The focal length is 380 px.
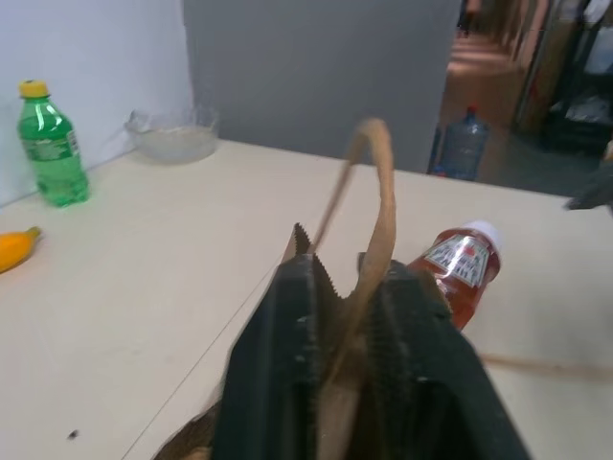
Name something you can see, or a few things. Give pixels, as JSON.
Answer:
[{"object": "tan loop handle", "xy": [374, 221]}]

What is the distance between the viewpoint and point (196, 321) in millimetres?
352

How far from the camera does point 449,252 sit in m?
0.319

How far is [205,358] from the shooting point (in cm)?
31.6

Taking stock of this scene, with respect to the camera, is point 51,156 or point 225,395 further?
point 51,156

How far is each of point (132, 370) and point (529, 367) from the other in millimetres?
328

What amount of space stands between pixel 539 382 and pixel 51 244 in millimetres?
531

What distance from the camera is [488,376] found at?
62mm

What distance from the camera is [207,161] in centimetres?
69.5

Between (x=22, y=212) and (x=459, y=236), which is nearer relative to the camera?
(x=459, y=236)

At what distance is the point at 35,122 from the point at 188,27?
1.339 feet

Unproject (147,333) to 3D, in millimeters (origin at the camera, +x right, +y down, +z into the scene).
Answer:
(-141, 91, 338)

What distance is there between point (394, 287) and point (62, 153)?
0.565 meters

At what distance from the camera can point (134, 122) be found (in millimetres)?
708

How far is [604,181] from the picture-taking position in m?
0.194

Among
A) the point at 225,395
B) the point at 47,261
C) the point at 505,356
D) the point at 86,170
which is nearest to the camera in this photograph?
the point at 225,395

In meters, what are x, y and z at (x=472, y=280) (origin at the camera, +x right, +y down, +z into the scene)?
(0.135, 0.038, 0.305)

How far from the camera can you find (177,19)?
2.450 ft
